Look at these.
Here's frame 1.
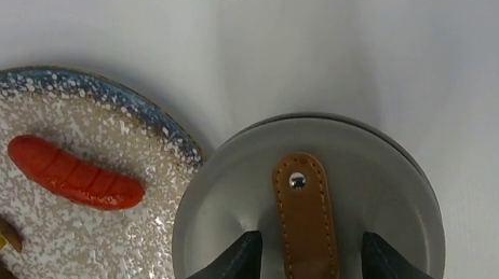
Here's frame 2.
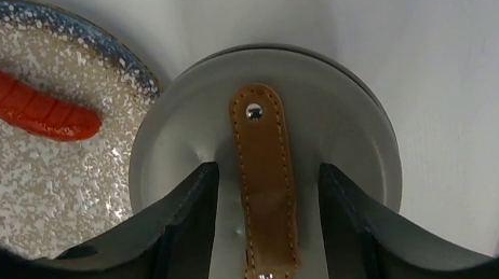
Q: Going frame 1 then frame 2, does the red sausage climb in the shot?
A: yes
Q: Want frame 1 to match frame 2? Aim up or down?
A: down
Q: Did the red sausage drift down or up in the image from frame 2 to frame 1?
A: down
